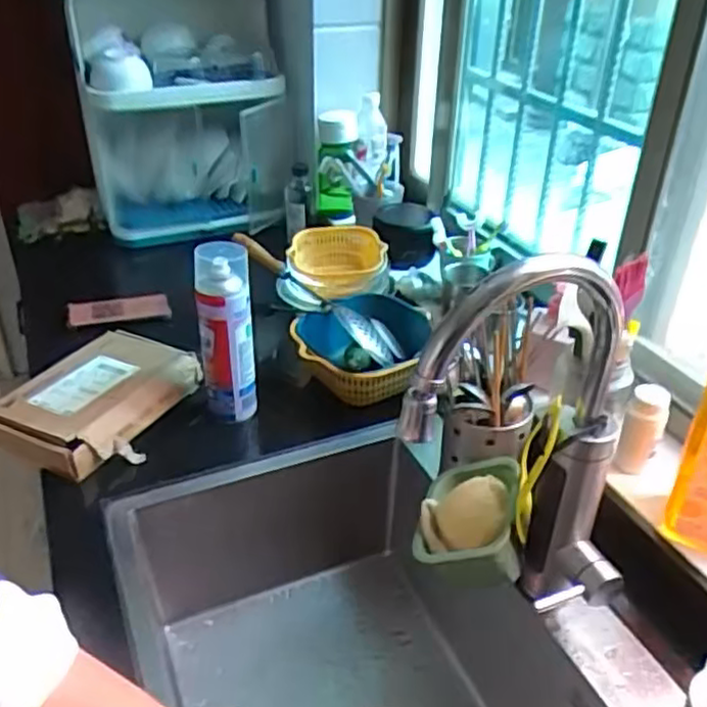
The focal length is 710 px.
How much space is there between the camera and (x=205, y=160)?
134.2 centimetres

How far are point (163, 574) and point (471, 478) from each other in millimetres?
510

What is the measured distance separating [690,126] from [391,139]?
0.622 metres

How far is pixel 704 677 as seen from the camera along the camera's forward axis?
570 millimetres

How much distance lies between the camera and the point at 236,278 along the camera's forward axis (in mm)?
842

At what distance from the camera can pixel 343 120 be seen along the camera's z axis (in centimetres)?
123.5

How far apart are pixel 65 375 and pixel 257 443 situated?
26.8cm

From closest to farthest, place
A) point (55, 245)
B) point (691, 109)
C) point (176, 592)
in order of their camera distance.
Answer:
point (691, 109)
point (176, 592)
point (55, 245)

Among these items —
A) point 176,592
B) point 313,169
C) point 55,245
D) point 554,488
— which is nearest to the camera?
point 554,488

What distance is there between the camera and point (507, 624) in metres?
1.053

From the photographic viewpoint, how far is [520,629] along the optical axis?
3.443 feet

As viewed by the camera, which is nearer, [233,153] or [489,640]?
[489,640]

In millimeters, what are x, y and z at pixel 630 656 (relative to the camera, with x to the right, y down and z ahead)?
(261, 285, 667)

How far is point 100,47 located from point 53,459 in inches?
30.17

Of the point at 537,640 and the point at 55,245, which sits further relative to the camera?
the point at 55,245

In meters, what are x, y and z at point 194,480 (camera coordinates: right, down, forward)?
(-0.191, 0.153, 0.854)

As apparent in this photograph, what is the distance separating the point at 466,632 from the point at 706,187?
705 mm

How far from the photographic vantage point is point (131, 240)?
136.0 centimetres

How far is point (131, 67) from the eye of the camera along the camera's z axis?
127.3cm

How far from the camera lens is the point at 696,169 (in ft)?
2.600

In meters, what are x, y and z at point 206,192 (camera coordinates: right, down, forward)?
(-0.274, -0.301, 1.325)

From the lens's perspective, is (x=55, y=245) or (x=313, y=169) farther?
(x=55, y=245)

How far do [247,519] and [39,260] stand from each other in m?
0.728
